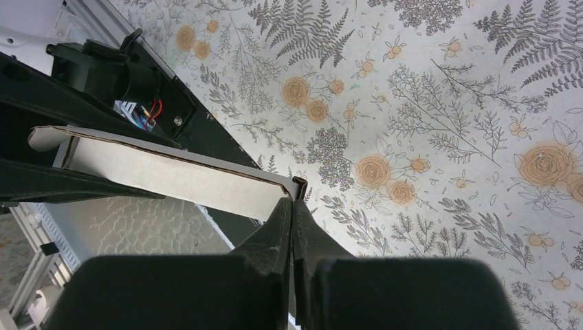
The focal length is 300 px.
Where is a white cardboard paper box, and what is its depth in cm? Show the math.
Location: (221, 185)
Edge pixels: (159, 193), (171, 148)
Apparent size = sqrt((171 - 159)^2 + (193 - 148)^2) = 47 px
True size: about 2.5 cm
Depth = focal length * true size / apparent size = 300 * 2.5 / 47 = 16.0 cm
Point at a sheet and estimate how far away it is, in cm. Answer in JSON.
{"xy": [401, 100], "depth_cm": 34.9}
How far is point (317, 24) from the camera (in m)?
0.383
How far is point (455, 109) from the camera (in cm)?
32.7
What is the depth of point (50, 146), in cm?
15.7
